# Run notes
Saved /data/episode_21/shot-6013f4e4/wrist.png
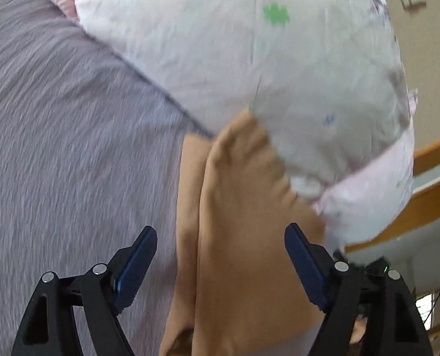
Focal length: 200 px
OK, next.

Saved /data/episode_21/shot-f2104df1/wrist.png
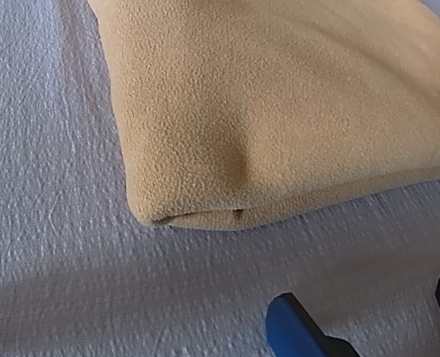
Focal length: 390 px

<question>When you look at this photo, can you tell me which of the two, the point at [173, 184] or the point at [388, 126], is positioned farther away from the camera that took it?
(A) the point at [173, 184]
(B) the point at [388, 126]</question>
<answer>(B)</answer>
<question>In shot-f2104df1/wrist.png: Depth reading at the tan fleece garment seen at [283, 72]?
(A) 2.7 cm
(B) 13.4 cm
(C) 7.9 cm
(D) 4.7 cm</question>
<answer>(B)</answer>
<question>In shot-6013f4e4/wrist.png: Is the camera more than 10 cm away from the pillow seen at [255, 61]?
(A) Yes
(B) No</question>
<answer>(A)</answer>
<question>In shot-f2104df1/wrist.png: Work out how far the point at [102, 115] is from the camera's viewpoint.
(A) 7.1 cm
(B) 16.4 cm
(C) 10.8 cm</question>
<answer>(B)</answer>
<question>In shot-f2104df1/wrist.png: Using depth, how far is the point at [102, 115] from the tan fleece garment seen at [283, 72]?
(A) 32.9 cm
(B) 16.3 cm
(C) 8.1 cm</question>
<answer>(C)</answer>
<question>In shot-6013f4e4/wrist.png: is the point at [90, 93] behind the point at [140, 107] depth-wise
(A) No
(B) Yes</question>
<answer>(A)</answer>
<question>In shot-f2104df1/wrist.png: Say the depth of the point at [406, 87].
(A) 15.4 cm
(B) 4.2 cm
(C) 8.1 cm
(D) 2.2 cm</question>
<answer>(A)</answer>
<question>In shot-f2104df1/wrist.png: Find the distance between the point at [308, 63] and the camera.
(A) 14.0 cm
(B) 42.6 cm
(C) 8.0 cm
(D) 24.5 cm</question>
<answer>(A)</answer>
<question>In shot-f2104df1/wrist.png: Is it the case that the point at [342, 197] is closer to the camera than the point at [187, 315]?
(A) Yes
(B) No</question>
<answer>(B)</answer>
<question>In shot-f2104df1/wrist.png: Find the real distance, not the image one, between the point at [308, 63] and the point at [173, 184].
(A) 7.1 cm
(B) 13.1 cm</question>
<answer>(A)</answer>
